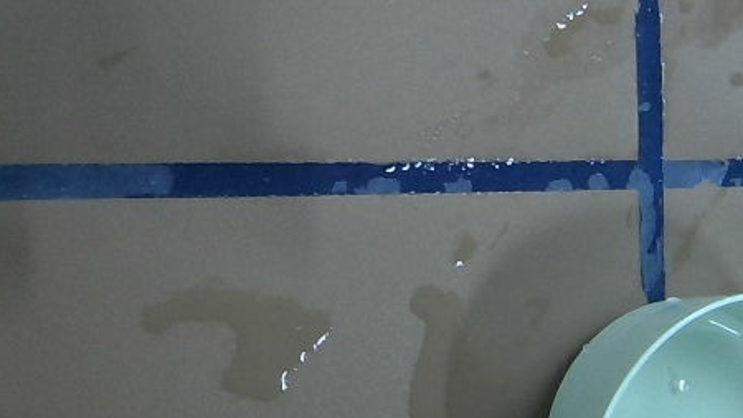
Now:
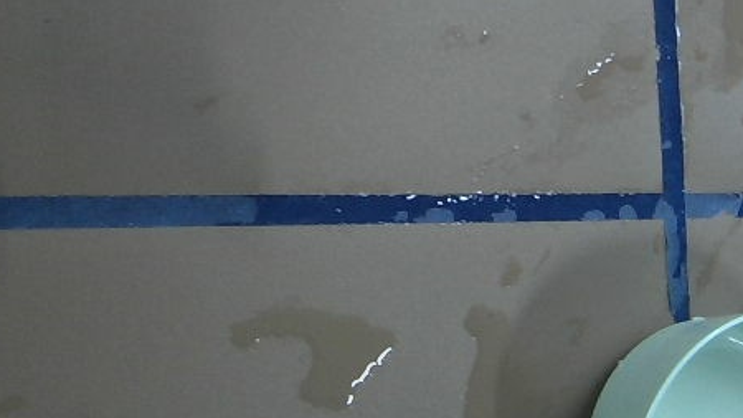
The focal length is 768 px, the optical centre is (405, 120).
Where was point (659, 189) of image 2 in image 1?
[634, 155]
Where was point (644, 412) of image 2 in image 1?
[604, 408]
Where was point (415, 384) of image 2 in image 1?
[354, 371]
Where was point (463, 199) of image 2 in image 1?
[411, 167]
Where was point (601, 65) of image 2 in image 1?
[572, 17]
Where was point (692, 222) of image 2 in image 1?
[671, 192]
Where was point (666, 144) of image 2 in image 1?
[643, 106]
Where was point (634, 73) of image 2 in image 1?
[610, 27]
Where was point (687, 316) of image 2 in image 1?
[662, 295]
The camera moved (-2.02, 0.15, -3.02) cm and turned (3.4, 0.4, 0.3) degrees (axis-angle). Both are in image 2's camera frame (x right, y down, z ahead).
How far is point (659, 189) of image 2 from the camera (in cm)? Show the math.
In image 1: (634, 155)
Lens distortion: small
Corrected for the turn = (634, 155) rotated by (-3.4, -0.4, -0.3) degrees = (629, 200)
Shift in x = 629 - 659 = -30 px
Pixels from centre = 629 - 405 = 224 px
Depth = (focal length × move right - pixels from centre × move ahead) / shift = (768 × (-2.02) - 224 × (-3.02)) / (-30) = (-1551.36 - (-676.48)) / (-30) = -874.88 / (-30) = 29.2 cm
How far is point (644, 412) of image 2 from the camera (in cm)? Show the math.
In image 1: (604, 408)
Lens distortion: small
Corrected for the turn = (604, 408) rotated by (-3.4, -0.4, -0.3) degrees = (605, 460)
Shift in y = 460 - 412 = 48 px
Pixels from centre = 460 - 120 = 340 px
Depth = (focal length × move down - pixels from centre × move ahead) / shift = (768 × 0.15 - 340 × (-3.02)) / 48 = (115.2 - (-1026.8)) / 48 = 1142 / 48 = 23.8 cm
